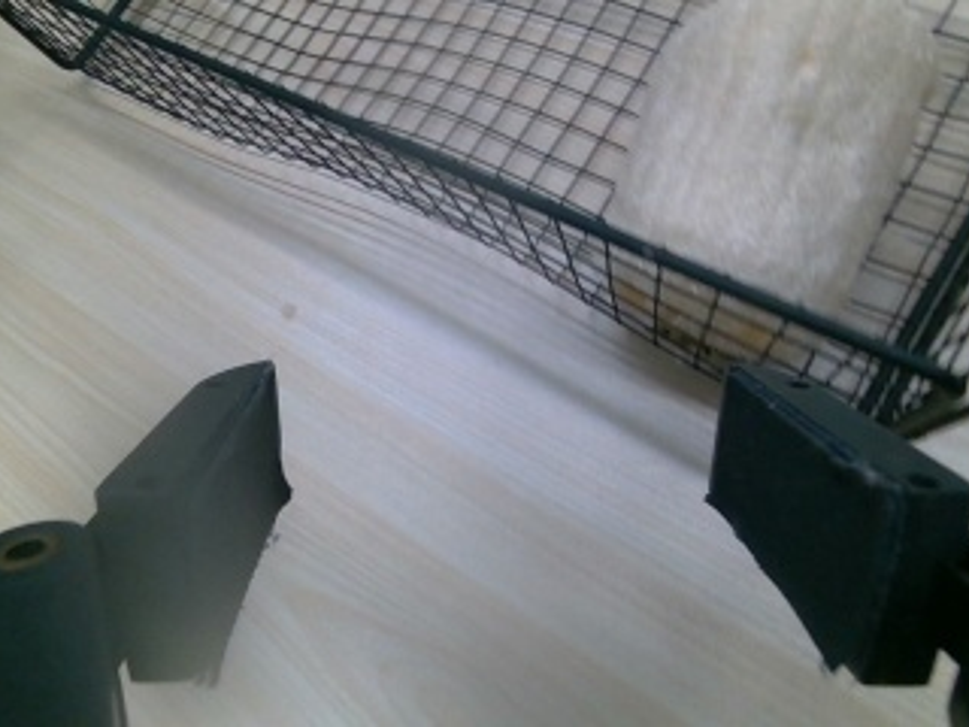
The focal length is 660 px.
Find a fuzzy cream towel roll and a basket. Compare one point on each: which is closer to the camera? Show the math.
Fuzzy cream towel roll: pixel (788, 80), depth: about 14.6 cm
Basket: pixel (458, 104), depth: about 24.7 cm
Compare the depths: 14.6 < 24.7
Closer: fuzzy cream towel roll
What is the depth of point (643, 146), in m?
0.162
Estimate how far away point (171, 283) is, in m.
0.263
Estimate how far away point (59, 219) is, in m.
0.293
